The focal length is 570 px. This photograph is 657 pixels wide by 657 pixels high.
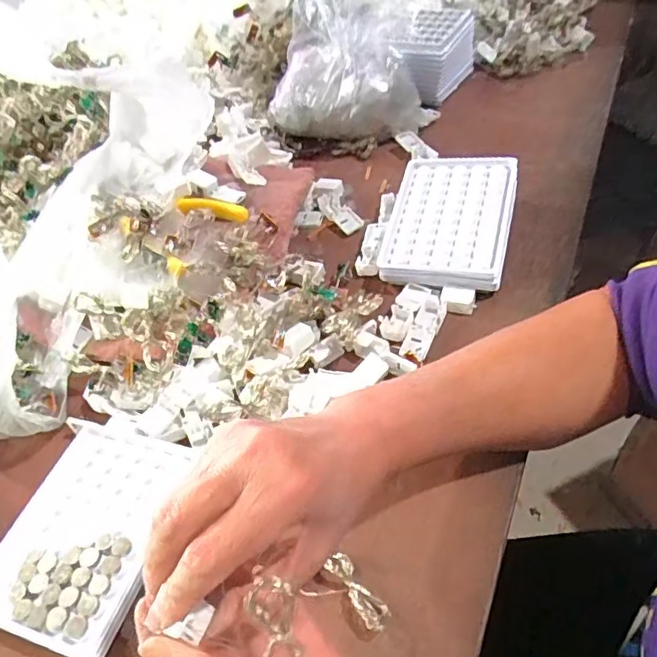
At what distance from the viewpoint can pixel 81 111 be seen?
0.570 m

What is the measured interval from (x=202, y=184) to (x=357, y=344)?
0.212 meters

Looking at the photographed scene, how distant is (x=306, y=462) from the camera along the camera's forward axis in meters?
0.236

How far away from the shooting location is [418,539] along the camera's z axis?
1.053ft

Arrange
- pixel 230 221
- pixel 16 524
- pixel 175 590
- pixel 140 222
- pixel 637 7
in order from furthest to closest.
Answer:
pixel 637 7 > pixel 230 221 > pixel 140 222 > pixel 16 524 > pixel 175 590

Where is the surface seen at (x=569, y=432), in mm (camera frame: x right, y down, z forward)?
(143, 62, 330)

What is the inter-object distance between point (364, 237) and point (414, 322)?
11.4 cm

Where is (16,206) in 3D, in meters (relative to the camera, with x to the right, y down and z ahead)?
(-0.260, -0.100, 0.487)

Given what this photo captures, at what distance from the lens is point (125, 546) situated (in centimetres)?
32.6

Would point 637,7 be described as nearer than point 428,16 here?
No

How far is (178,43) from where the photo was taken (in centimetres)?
76.4

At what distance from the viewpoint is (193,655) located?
0.220 meters

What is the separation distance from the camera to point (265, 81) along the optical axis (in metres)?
0.698

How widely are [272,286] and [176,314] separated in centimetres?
7.4

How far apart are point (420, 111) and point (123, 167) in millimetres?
304

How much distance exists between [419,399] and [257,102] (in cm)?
50.0

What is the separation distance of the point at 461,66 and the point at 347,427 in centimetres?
53.8

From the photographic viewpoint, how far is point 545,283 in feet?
1.473

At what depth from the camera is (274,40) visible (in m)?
0.686

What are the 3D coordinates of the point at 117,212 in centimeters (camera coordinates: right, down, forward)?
(-16.5, -9.0, 45.6)

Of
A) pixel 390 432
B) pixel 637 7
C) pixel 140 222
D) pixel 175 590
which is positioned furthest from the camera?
pixel 637 7

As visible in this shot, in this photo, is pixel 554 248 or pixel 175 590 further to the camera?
pixel 554 248

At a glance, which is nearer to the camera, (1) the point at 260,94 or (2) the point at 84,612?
(2) the point at 84,612
